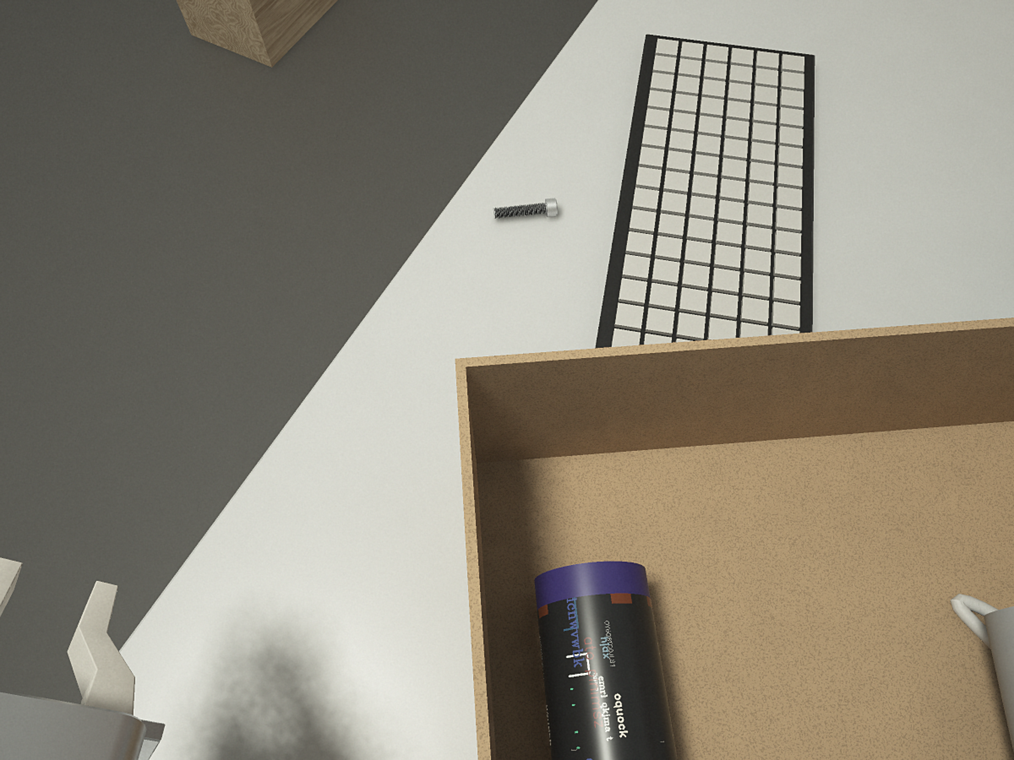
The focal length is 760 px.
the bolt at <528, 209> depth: 516 mm
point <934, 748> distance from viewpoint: 367 mm
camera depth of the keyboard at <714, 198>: 512 mm
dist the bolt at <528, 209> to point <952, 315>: 283 mm
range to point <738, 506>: 424 mm
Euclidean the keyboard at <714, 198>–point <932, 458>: 213 mm
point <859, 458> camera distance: 437 mm
